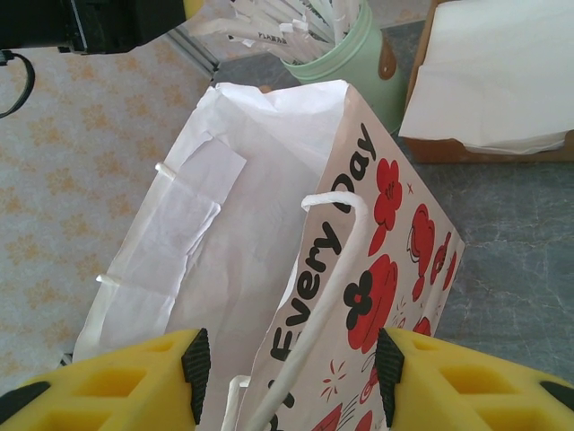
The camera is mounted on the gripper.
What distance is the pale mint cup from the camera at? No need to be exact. 359 mm.
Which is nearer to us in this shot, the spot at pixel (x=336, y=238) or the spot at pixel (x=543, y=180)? The spot at pixel (x=336, y=238).
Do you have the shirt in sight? No.
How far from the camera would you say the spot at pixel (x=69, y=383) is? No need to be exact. 63 mm.
